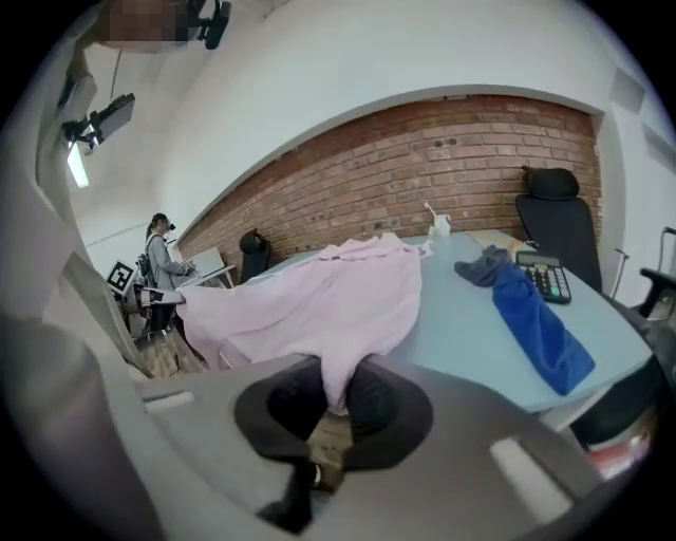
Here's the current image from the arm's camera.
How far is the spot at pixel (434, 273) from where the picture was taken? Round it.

The depth is 15 inches.

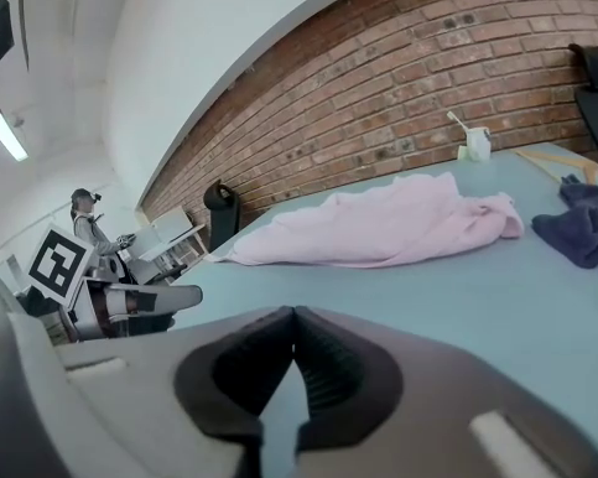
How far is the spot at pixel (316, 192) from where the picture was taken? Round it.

The depth is 34 inches.

